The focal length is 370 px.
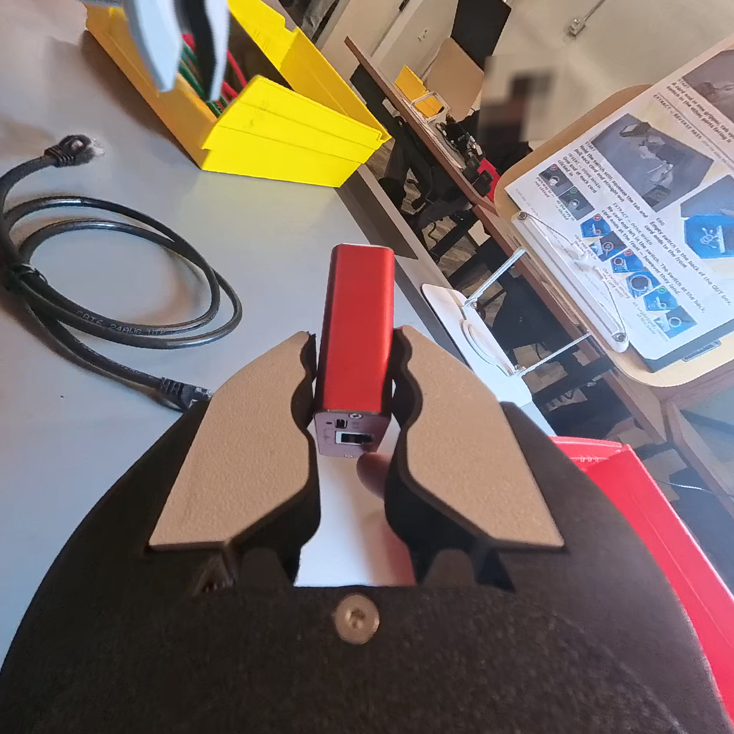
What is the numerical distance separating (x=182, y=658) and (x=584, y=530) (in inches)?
2.53

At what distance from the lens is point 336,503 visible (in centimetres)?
24.0

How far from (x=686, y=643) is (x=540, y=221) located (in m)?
0.50

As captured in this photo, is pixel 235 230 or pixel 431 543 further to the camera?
pixel 235 230

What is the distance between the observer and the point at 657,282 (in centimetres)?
43.7

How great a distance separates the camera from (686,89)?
1.475 feet

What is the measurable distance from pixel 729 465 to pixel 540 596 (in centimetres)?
303.1

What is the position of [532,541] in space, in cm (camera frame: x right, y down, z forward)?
(2.8, 2.9, 6.4)

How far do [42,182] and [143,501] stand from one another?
26.3 centimetres

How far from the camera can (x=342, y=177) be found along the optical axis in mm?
535

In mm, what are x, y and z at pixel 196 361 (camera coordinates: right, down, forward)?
(-107, -4, 228)

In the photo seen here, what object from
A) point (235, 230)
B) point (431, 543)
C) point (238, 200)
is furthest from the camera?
point (238, 200)

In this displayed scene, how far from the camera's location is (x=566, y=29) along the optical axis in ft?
12.57

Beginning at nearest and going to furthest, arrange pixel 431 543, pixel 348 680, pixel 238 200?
pixel 348 680
pixel 431 543
pixel 238 200

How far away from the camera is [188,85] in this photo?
0.30 m

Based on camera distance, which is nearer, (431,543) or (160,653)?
(160,653)

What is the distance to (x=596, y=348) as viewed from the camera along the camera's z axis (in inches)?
59.04

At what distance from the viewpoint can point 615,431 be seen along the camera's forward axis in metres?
1.88

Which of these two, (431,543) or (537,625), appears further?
(431,543)

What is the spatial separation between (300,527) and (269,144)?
1.314ft

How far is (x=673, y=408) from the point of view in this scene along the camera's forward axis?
1.79 m

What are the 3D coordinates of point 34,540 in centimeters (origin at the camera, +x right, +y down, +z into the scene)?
(-12.6, 6.5, 13.8)

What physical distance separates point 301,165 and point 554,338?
5.107 ft
